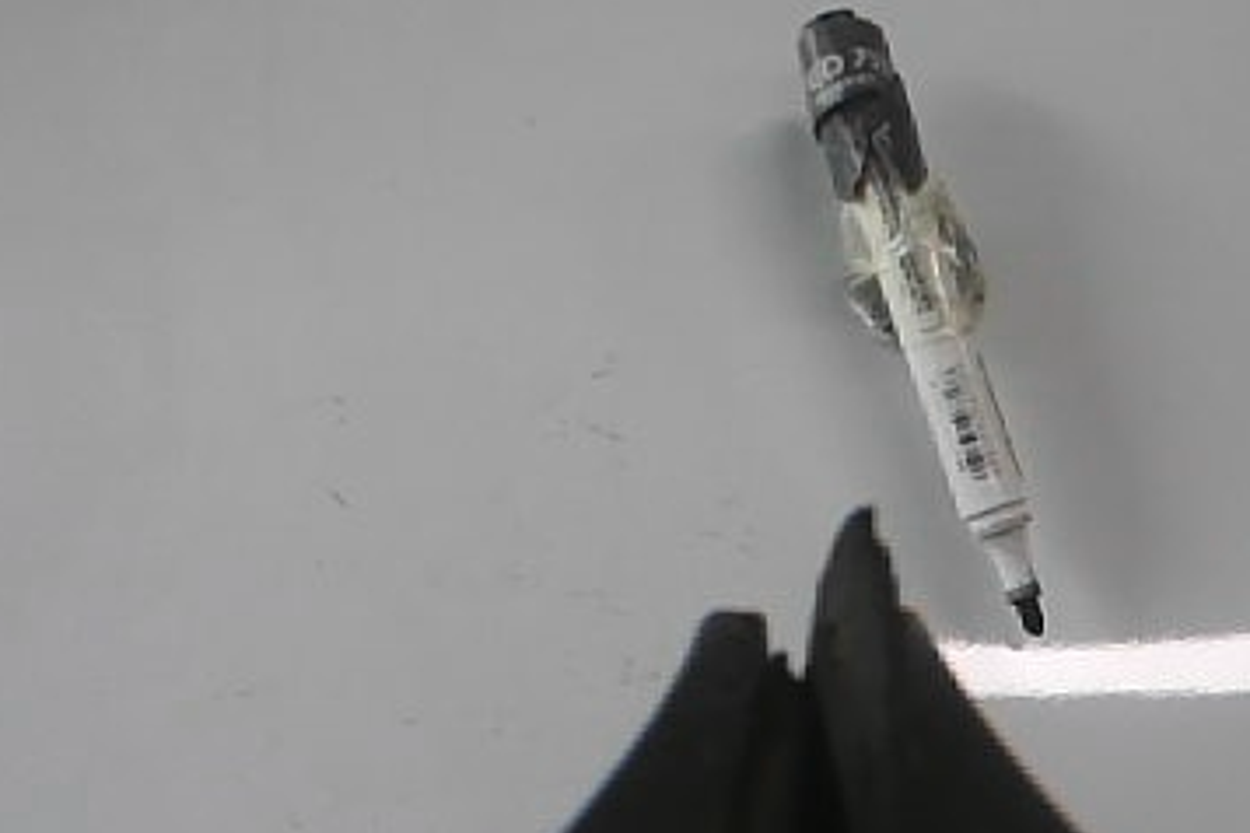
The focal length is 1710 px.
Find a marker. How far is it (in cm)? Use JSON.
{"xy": [912, 260], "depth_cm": 36.0}
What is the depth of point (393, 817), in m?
0.359
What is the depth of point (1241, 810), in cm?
35.7
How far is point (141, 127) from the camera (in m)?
0.394
